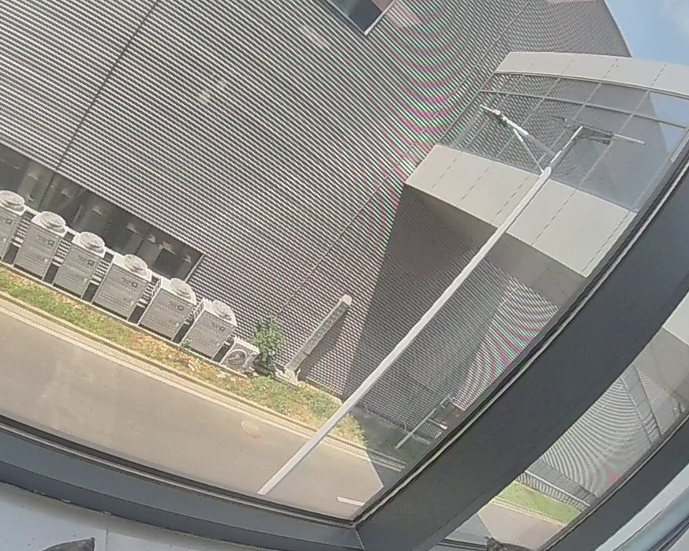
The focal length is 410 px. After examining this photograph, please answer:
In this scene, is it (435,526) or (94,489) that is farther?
(435,526)

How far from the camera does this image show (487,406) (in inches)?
36.05

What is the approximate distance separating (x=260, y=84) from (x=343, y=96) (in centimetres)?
12.8

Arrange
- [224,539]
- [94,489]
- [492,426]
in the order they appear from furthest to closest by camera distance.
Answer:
1. [492,426]
2. [224,539]
3. [94,489]

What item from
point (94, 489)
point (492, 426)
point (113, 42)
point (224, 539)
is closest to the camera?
point (113, 42)

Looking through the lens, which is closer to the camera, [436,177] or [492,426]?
[436,177]

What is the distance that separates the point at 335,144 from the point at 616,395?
1351 mm

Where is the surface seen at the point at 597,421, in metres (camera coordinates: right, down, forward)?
(0.933, 0.485, 1.325)

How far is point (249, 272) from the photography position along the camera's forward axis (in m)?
0.598

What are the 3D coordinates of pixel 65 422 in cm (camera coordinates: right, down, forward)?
(-46.6, 23.5, 55.7)

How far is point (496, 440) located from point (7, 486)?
97.0 cm

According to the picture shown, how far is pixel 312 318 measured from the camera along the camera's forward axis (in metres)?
0.673

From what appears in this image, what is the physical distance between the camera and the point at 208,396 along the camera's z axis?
2.138ft

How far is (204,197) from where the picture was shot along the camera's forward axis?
533mm

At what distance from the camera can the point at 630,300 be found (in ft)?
2.657

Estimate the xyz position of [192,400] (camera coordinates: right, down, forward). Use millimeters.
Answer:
(-257, 210, 641)

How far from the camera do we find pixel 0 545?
37.4 cm

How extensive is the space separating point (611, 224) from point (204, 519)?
1.079m

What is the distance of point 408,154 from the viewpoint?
2.146ft

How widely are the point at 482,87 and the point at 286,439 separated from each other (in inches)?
29.10

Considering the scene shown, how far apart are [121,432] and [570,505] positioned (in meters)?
1.886

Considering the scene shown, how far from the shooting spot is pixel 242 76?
51.2 cm
